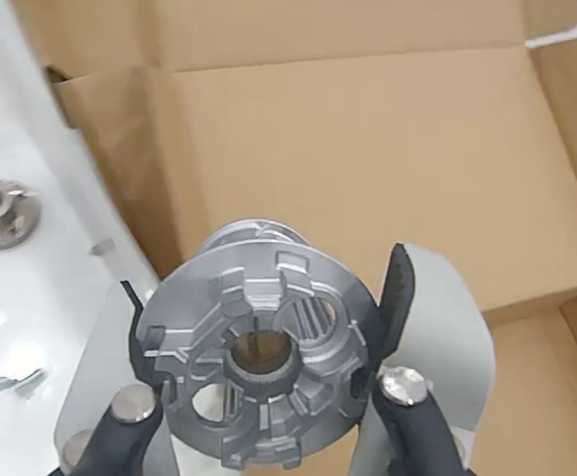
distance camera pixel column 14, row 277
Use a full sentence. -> Looking through the camera, pixel column 14, row 277 is about 0.342 m away.
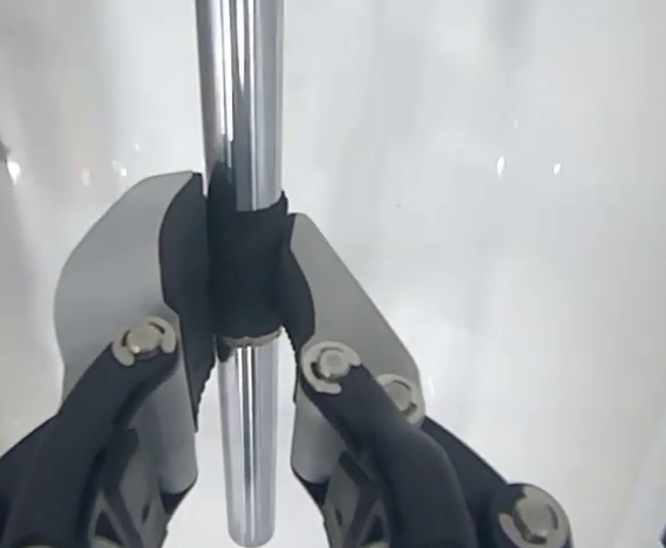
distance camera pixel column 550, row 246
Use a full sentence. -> Looking through the camera, pixel column 550, row 246 is about 0.211 m away.
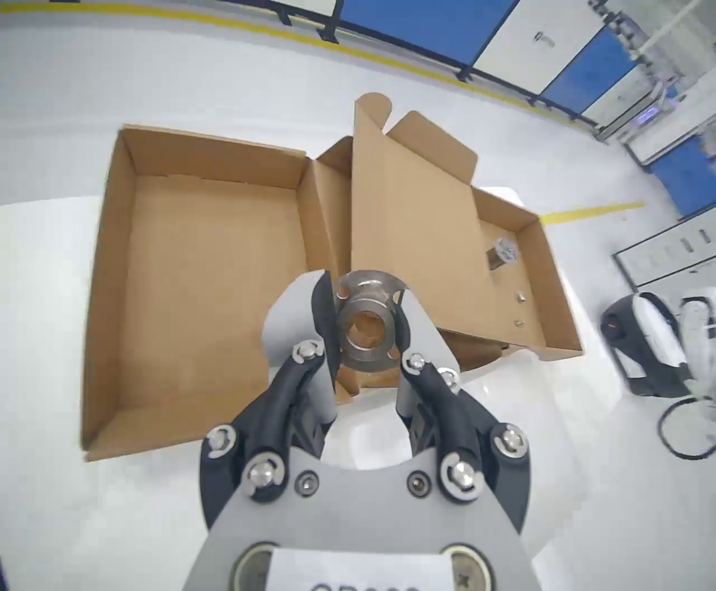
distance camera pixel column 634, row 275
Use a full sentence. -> Looking through the camera, pixel column 634, row 275 is about 2.335 m away.
